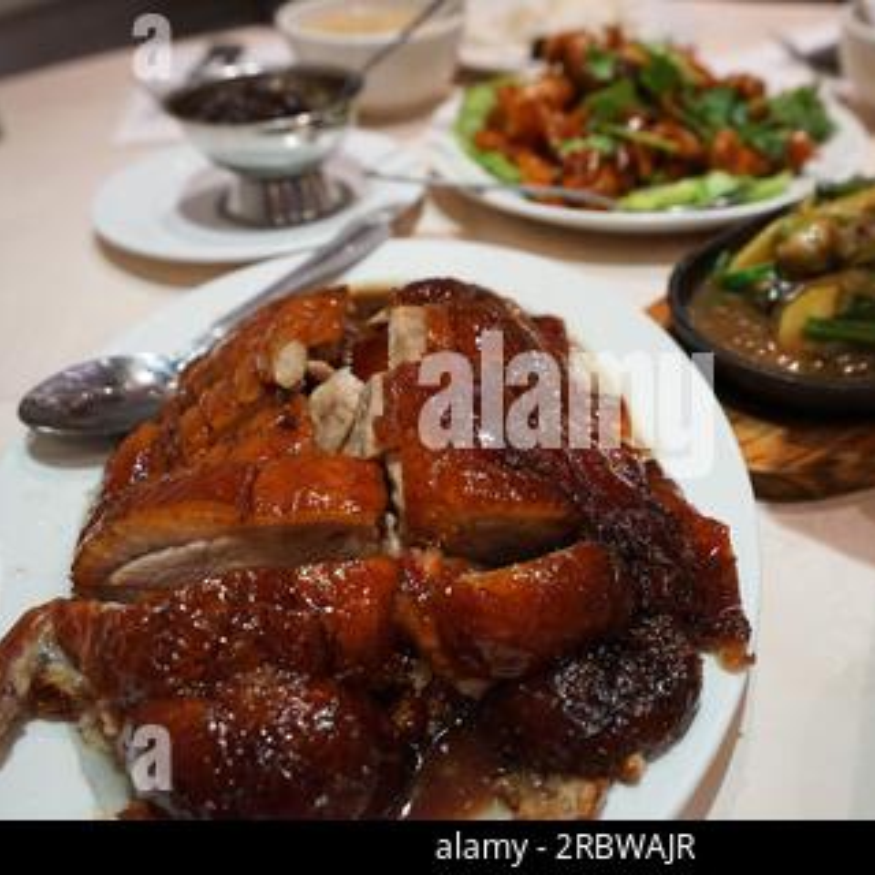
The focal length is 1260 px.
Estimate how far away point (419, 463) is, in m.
0.406
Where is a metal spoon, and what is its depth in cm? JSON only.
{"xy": [154, 373], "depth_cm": 50.8}
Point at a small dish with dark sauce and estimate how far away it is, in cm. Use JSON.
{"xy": [269, 118], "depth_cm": 63.5}
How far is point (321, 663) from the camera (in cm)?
38.7
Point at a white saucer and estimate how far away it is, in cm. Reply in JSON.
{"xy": [192, 195], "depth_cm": 66.9}
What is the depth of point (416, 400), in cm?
41.7
